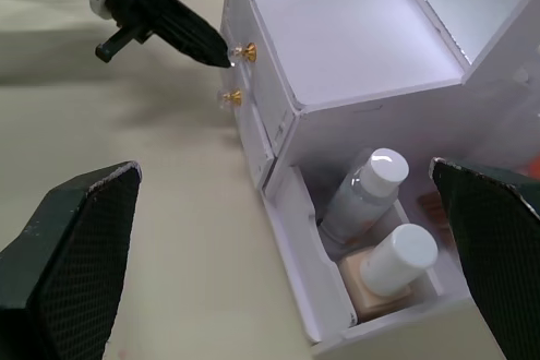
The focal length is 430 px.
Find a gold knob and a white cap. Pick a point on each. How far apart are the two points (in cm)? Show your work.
Gold knob: at (244, 54), depth ≈ 30.1 cm
White cap: at (399, 259), depth ≈ 20.3 cm
Gap across the image ≈ 13.8 cm
Depth gap = 30.1 - 20.3 = 9.8 cm
Distance = √(gap across the image² + depth gap²) = √(13.8² + 9.8²) = 16.9 cm
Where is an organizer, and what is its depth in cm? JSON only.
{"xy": [397, 39], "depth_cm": 29.2}
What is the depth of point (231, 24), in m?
0.34
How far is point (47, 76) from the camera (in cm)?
36.7
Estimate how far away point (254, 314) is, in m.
0.29
